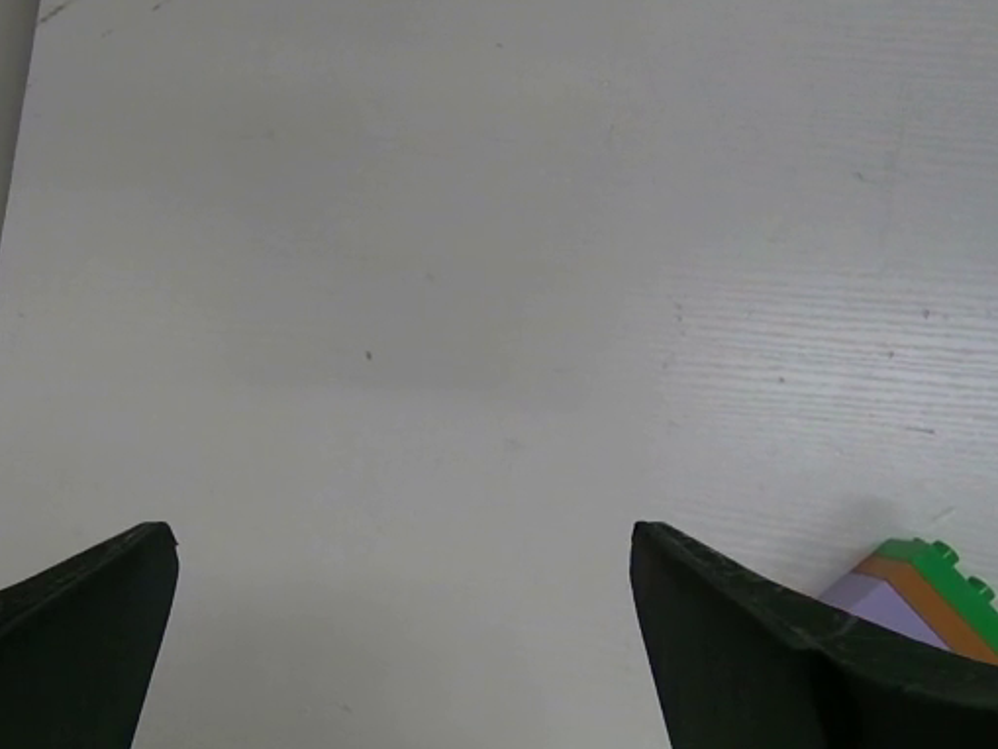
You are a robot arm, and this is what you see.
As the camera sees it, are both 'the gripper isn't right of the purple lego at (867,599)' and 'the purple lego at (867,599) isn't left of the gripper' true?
yes

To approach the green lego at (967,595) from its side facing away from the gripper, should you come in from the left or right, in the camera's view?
right

